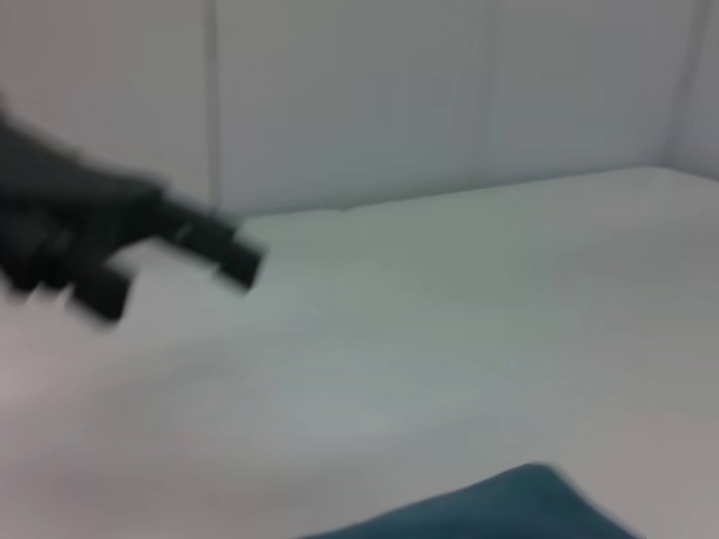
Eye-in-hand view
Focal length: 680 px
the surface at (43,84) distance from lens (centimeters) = 63.7
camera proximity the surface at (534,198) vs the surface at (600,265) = surface at (600,265)
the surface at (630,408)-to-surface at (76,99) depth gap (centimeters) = 21.8
